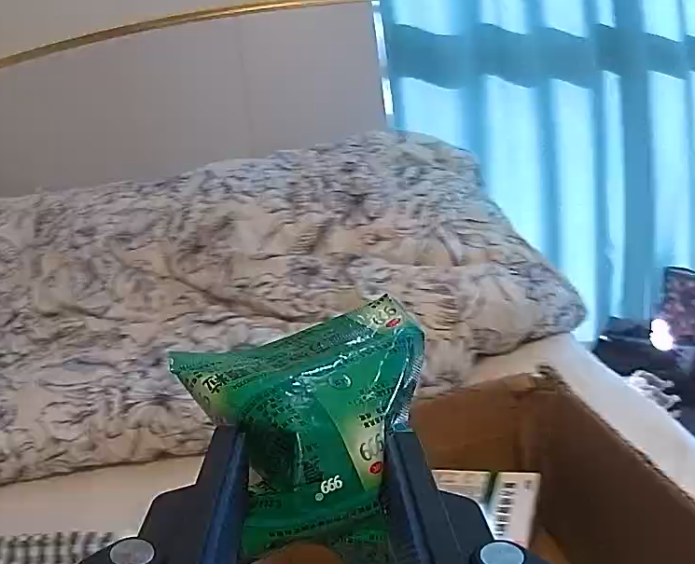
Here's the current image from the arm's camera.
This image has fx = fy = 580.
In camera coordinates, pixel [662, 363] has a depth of 158 cm.
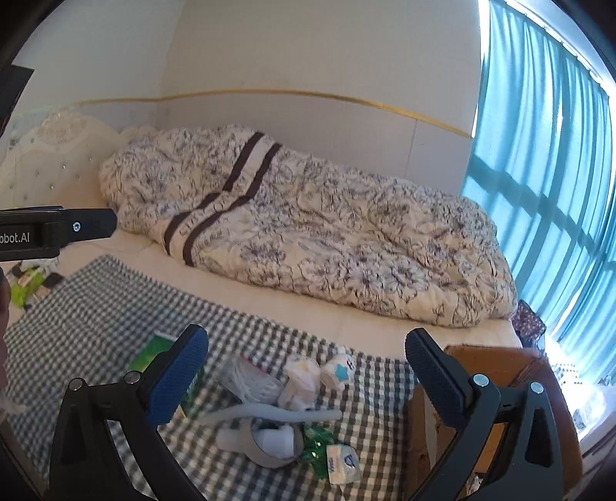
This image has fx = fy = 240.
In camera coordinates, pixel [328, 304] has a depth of 54 cm.
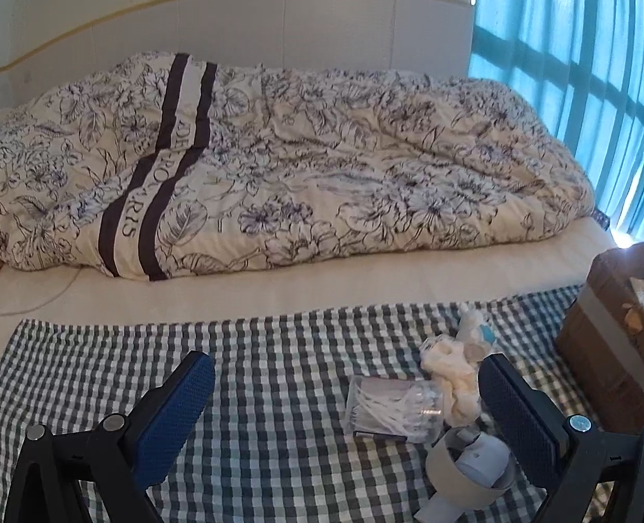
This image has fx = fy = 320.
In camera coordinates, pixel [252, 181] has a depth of 60 cm.
